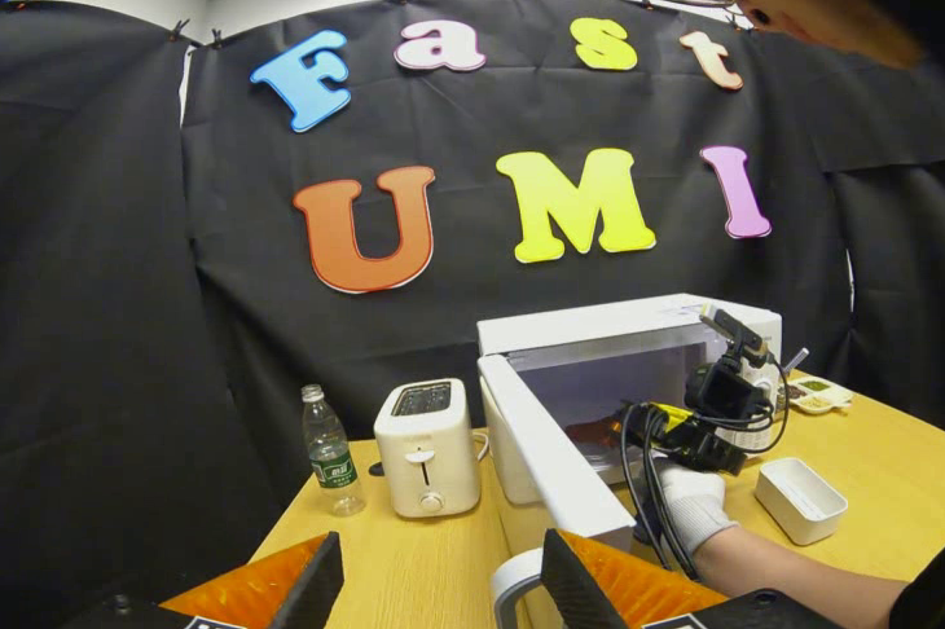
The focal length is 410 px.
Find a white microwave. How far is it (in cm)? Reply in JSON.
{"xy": [578, 360], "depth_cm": 44.7}
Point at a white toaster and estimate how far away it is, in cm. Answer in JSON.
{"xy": [422, 425], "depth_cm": 48.6}
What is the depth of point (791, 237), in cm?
79.5
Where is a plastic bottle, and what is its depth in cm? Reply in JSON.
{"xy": [325, 434], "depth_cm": 50.8}
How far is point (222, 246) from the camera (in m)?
0.758
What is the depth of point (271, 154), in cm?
75.2
